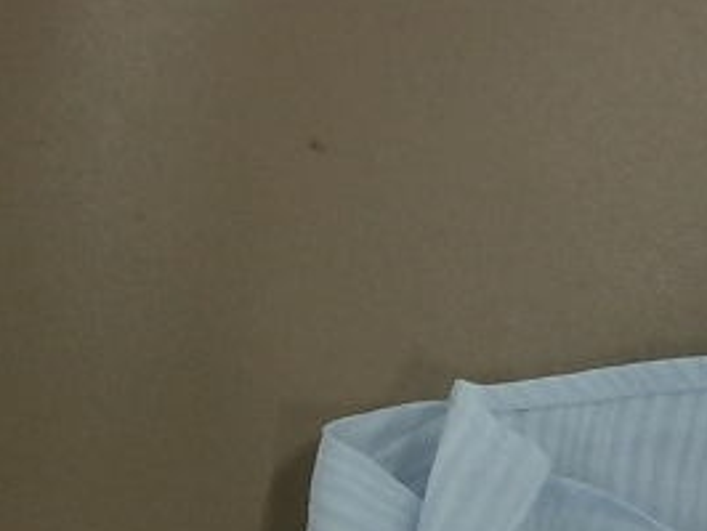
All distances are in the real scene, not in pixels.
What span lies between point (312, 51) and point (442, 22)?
35 millimetres

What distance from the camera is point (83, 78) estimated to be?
0.923 ft

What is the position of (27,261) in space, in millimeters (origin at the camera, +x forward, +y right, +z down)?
(263, -69, -1)

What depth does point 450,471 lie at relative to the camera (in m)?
0.266

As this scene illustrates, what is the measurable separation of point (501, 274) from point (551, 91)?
5.2 centimetres

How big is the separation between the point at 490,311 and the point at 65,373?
96mm

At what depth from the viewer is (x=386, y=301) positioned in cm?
27.9

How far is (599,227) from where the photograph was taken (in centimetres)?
29.9

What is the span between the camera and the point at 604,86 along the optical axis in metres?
0.314

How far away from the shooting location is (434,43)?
1.007 ft

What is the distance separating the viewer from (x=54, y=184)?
27.0 centimetres

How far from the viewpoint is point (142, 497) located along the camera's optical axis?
250 mm

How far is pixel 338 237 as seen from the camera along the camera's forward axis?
28.2 cm

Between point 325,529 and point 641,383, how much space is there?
0.084 m

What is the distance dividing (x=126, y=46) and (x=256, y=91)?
0.031 m

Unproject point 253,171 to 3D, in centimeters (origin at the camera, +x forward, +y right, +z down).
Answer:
(28.3, -2.3, -2.1)

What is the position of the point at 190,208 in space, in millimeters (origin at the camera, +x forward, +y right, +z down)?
(276, -36, -13)

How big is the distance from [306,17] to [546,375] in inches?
4.04
